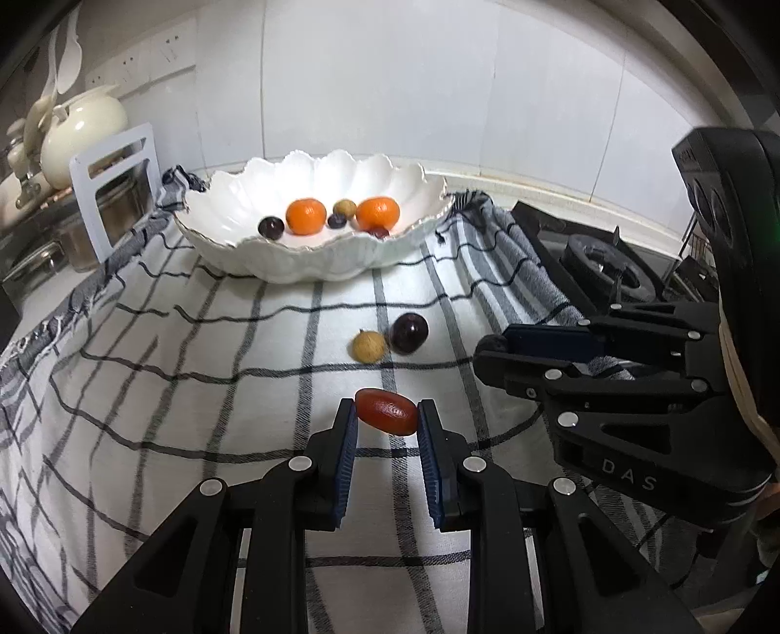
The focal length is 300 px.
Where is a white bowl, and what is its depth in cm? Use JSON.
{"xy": [312, 254], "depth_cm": 19.1}
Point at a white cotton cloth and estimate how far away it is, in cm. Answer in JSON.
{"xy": [204, 439], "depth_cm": 14.9}
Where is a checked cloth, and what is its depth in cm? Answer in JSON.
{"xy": [194, 415], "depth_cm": 15.9}
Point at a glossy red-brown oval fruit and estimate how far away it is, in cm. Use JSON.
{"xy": [387, 411], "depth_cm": 11.5}
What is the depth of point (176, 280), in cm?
25.3
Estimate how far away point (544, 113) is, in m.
0.339
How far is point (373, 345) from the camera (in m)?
0.193
